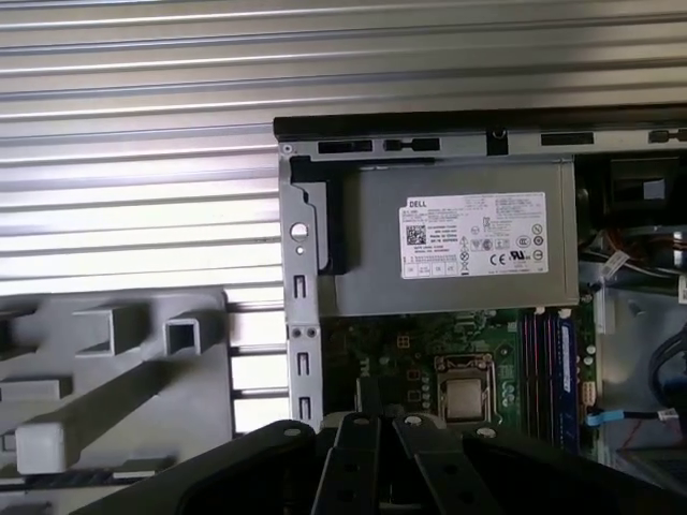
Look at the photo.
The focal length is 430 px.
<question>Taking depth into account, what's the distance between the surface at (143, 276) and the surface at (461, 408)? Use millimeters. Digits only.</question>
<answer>303</answer>
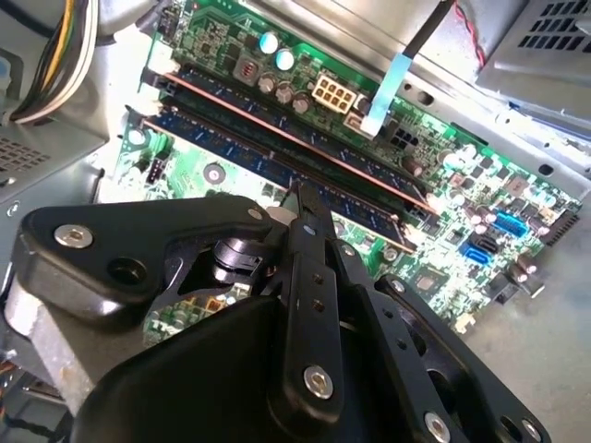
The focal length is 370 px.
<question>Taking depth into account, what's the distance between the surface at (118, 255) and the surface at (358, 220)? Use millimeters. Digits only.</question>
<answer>123</answer>
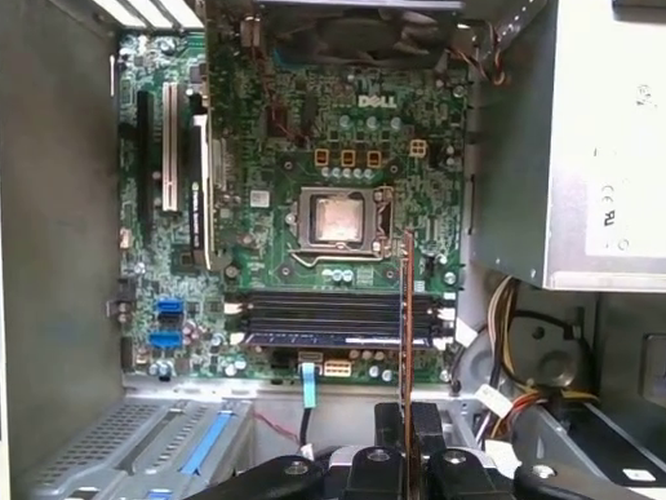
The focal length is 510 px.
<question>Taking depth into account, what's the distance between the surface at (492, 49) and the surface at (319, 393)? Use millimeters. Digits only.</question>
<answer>268</answer>
